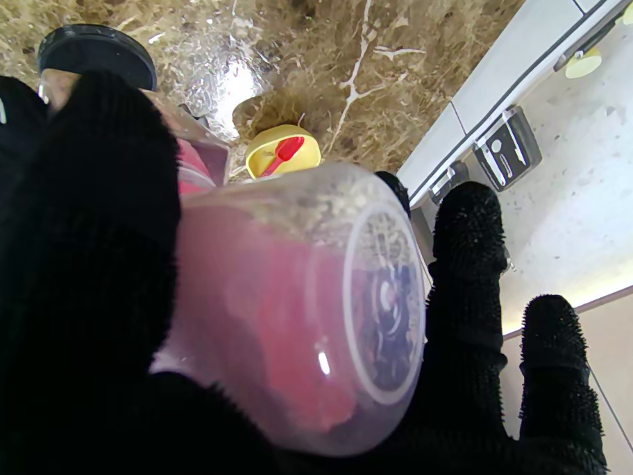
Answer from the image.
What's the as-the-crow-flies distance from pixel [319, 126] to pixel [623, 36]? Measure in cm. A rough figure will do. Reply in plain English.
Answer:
The 3D distance between pixel [319, 126] and pixel [623, 36] comes to 39cm.
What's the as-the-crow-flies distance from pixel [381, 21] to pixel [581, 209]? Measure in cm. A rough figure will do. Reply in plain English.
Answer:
The 3D distance between pixel [381, 21] and pixel [581, 209] comes to 35cm.
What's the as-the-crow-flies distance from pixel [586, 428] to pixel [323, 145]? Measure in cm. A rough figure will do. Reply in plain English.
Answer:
The 3D distance between pixel [586, 428] and pixel [323, 145] comes to 50cm.
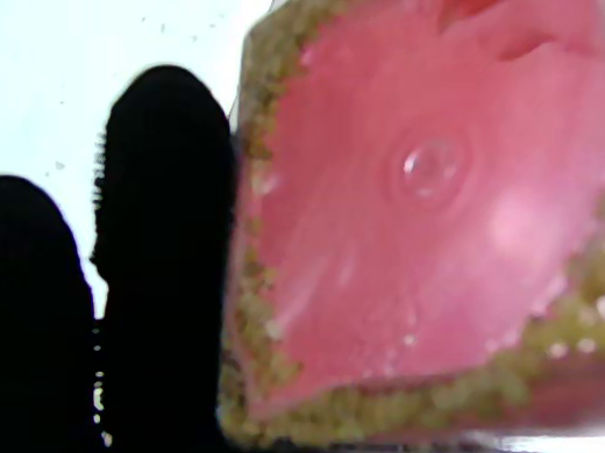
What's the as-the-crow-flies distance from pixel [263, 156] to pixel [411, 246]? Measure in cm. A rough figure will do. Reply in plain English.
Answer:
The 3D distance between pixel [263, 156] and pixel [411, 246] comes to 3cm.
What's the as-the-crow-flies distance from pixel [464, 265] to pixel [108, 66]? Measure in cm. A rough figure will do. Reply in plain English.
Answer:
The 3D distance between pixel [464, 265] and pixel [108, 66] comes to 55cm.
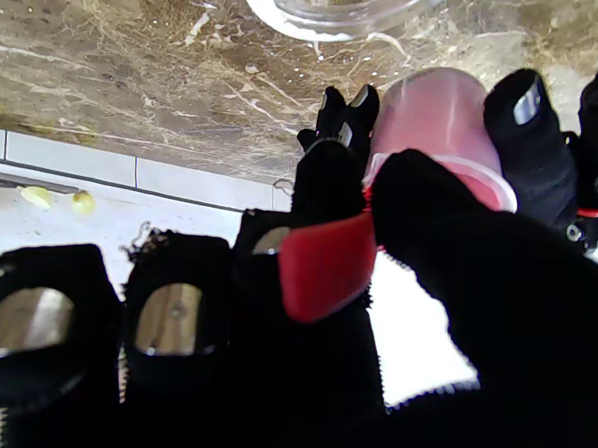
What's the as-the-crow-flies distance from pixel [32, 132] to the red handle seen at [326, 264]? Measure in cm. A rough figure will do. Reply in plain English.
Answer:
The 3D distance between pixel [32, 132] and the red handle seen at [326, 264] comes to 53cm.
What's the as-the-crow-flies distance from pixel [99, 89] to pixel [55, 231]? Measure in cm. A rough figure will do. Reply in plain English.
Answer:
The 3D distance between pixel [99, 89] and pixel [55, 231] comes to 32cm.
